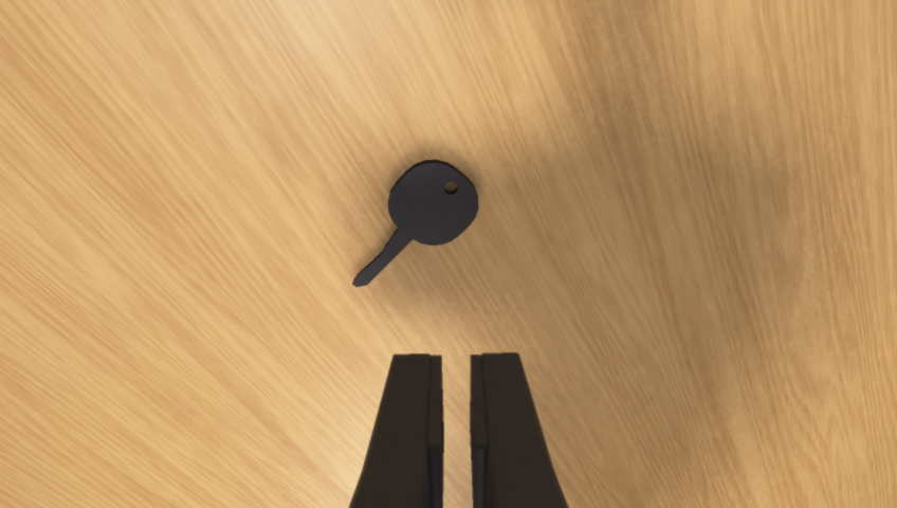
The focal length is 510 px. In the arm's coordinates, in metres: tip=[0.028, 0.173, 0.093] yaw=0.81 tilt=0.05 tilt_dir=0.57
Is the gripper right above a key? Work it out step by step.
Key: pixel (425, 211)
Where the gripper would land: (442, 217)
Gap right in the image ≈ -0.005 m
Gap up in the image ≈ 0.002 m
Image right, in the arm's axes = (cos(yaw), sin(yaw)) = (cos(0.81), sin(0.81)) = (0.689, 0.724)
Image up, in the arm's axes = (-sin(yaw), cos(yaw)) = (-0.724, 0.689)
Move = gap right · image right + gap up · image up = -0.005 · (0.689, 0.724) + 0.002 · (-0.724, 0.689) = (-0.005, -0.002) m
New position = tip + move = (0.028, 0.173) + (-0.005, -0.002) = (0.023, 0.171) m
Distance to move = √((-0.005)² + (-0.002)²) = 0.005 m
Lined up (within 0.02 m)? 0.005 < 0.02, so yes
